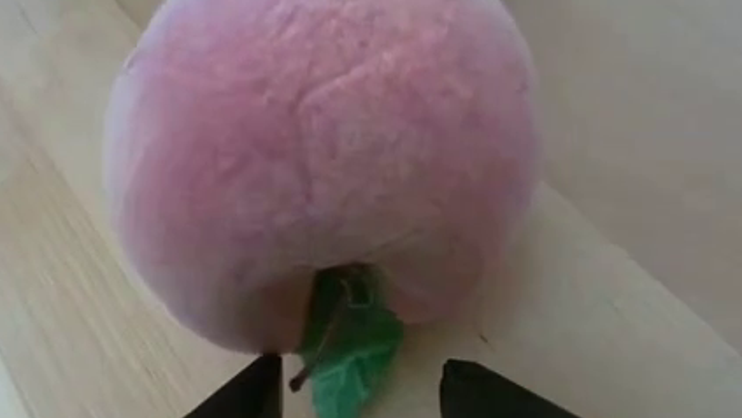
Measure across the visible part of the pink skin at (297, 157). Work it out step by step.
Actual span ≈ 6.7 cm
Edges: (106, 157), (535, 157)
Apparent span = 535 - 106 = 429 px
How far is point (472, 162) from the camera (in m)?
0.082
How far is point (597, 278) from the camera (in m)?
0.118
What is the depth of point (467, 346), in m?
0.123
